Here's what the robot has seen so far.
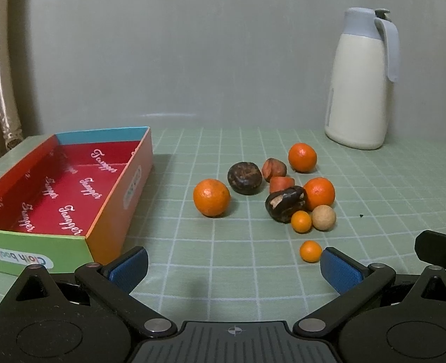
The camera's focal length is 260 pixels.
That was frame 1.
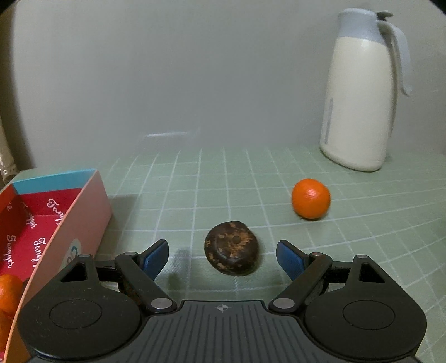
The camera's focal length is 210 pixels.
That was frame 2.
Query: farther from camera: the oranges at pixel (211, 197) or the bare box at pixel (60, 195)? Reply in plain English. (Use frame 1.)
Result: Between the oranges at pixel (211, 197) and the bare box at pixel (60, 195), the greater distance from the camera belongs to the bare box.
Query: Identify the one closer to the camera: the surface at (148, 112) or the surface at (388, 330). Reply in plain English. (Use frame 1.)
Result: Of the surface at (148, 112) and the surface at (388, 330), the one in front from the camera's view is the surface at (388, 330).
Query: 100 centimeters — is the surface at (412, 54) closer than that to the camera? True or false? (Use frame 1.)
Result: true
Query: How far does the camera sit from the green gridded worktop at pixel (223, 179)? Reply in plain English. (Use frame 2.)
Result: The camera is separated from the green gridded worktop at pixel (223, 179) by 27 centimeters.
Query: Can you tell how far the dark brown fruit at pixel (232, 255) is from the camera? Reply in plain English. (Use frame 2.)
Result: The camera sees the dark brown fruit at pixel (232, 255) at a depth of 14 centimeters.
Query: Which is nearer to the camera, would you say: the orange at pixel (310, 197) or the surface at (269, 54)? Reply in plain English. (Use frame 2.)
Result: From the camera's viewpoint, the closer of the orange at pixel (310, 197) and the surface at (269, 54) is the orange at pixel (310, 197).
